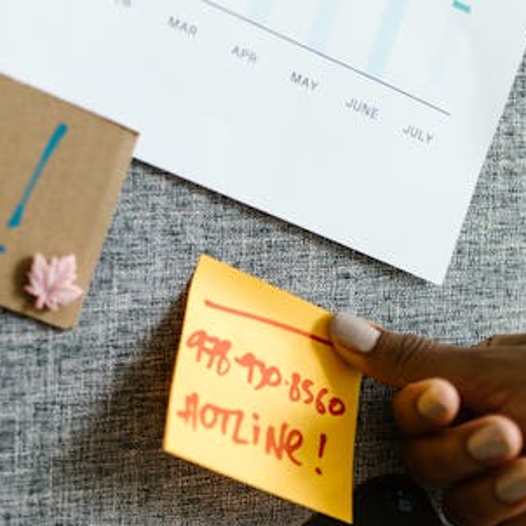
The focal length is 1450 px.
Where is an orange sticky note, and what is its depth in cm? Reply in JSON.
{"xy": [262, 392], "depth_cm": 51.7}
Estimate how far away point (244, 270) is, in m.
0.52
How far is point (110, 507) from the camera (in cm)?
51.1
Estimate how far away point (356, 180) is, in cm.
52.9
